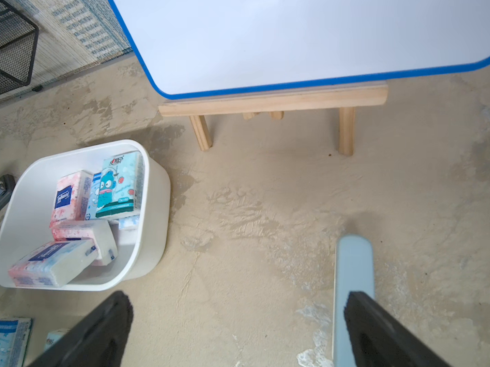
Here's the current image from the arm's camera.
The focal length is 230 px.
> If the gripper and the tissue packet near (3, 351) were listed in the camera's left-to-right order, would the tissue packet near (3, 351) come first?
yes
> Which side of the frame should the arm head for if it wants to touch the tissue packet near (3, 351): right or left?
left
